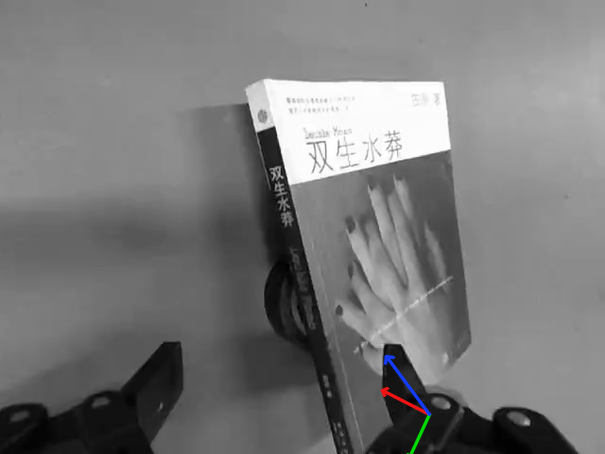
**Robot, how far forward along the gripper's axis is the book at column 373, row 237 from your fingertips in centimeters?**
approximately 6.9 cm

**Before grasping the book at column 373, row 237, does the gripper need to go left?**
no

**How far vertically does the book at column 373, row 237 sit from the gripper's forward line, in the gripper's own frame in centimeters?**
up: 3.9 cm

